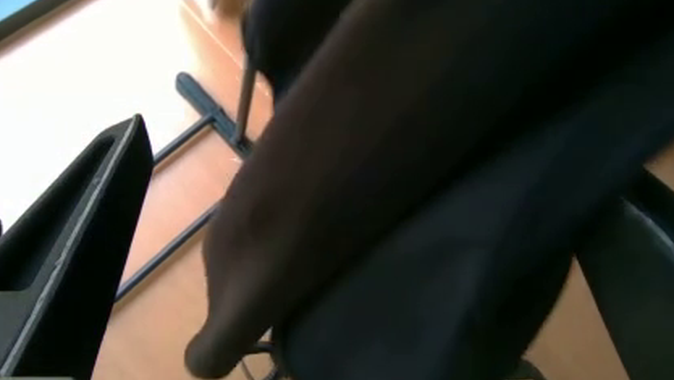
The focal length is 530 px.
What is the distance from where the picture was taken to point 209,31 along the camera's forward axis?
125.6 cm

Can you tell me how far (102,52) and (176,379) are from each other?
747 millimetres

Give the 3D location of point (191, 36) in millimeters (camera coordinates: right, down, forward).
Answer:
(-359, -374, 1242)

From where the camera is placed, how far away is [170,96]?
1.188 metres

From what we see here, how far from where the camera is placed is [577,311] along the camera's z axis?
4.082ft

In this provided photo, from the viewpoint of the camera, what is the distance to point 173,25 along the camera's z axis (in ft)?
4.066

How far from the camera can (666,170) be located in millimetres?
1378

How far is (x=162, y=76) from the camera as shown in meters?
1.196

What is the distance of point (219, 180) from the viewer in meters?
1.164

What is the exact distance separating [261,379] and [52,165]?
0.628m

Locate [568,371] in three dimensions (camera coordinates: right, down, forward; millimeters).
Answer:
(501, 395, 1196)

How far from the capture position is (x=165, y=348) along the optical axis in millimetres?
1053

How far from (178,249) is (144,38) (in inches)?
20.41

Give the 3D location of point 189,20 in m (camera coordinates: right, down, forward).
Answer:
(-0.367, -0.419, 1.254)

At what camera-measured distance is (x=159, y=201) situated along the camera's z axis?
112.2 centimetres

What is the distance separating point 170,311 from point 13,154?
1.568 ft

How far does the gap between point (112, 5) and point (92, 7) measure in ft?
0.148
